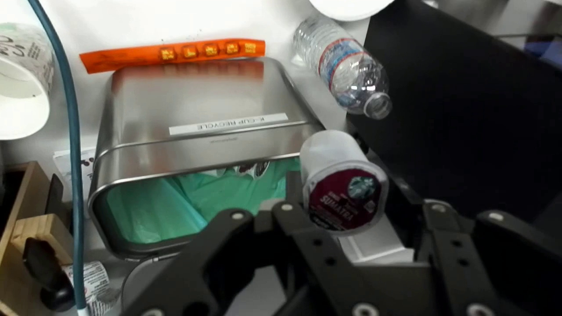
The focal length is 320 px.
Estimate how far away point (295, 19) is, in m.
0.428
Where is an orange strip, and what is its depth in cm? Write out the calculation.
Pixel: (102, 60)
Edges: (83, 63), (264, 45)
Size in the image = sqrt((264 - 83)^2 + (63 - 45)^2) = 182 px
True size: about 22.2 cm
Distance from the camera = focal length * true size / size in the image = 320 * 22.2 / 182 = 39.0 cm
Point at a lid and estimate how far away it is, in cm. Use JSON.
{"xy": [207, 115], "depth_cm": 33.3}
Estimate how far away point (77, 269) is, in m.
0.306
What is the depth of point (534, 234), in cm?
10.9
